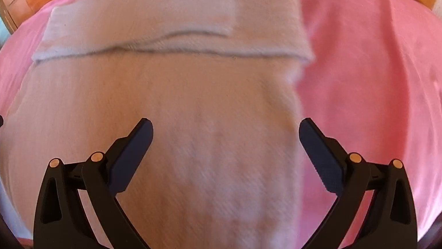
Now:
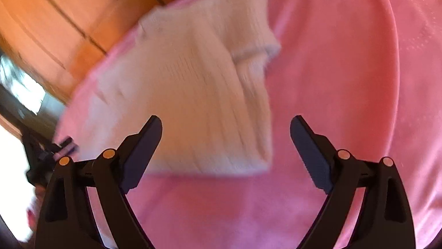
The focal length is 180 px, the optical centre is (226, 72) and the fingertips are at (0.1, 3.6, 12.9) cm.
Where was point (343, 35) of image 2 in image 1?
[365, 71]
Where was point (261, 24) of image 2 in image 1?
[298, 25]
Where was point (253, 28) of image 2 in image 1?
[291, 25]
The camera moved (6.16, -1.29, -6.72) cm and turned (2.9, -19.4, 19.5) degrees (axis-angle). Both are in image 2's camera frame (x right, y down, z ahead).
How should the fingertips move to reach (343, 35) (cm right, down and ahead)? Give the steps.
Match in image 1: (365, 71)
Lens distortion: too large to triangulate
Estimated depth ≈ 16.7 cm
Right of the camera ≈ 13.2 cm
Down from the camera ≈ -4.2 cm
Offset = (right, down, depth) − fingertips = (13.2, -4.2, 16.7) − (0.1, 3.6, 12.9) = (13.1, -7.8, 3.8) cm
Between the fingers? no
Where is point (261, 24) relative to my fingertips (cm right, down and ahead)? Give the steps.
Match in image 1: (298, 25)
Lens distortion: small
Without the rotation = (298, 25) rotated by (-2.9, 19.4, -19.5) degrees = (355, -11)
Parallax in x = 355 − 261 = 94 px
Pixels from centre = 355 − 226 = 129 px
Depth = (focal length × move right − pixels from centre × move ahead) ÷ parallax = (180 × 6.16 − 129 × (-6.72)) ÷ 94 = (1108.8 − (-866.88)) ÷ 94 = 1975.68 ÷ 94 = 21.0 cm
Right of the camera ≈ 4.2 cm
Down from the camera ≈ -5.8 cm
Offset = (right, down, depth) − fingertips = (4.2, -5.8, 21.0) − (0.1, 3.6, 12.9) = (4.1, -9.4, 8.1) cm
Between the fingers? no
